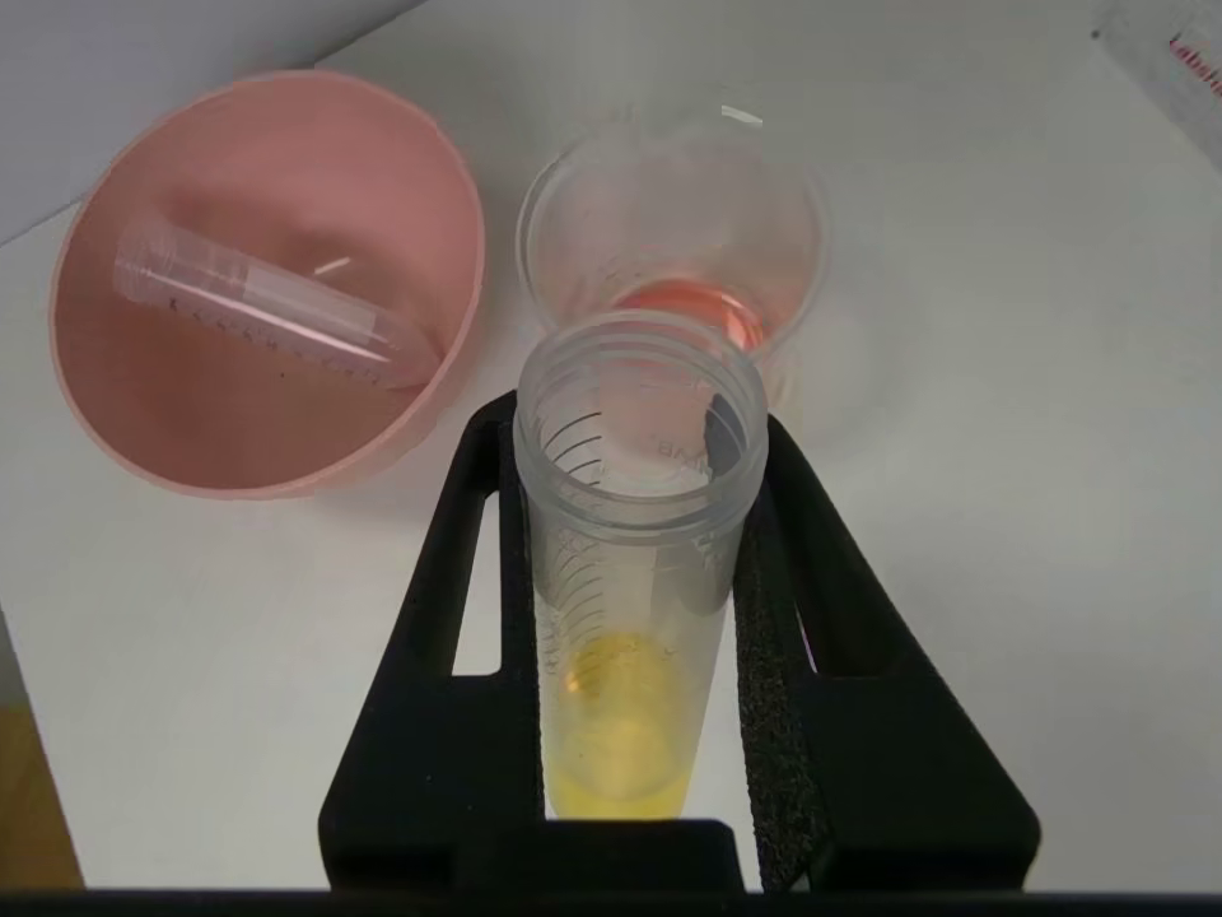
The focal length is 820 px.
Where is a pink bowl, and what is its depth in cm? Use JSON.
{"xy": [301, 163], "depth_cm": 31.1}
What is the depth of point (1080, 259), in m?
0.30
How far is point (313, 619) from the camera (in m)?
0.32
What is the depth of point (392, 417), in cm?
31.9
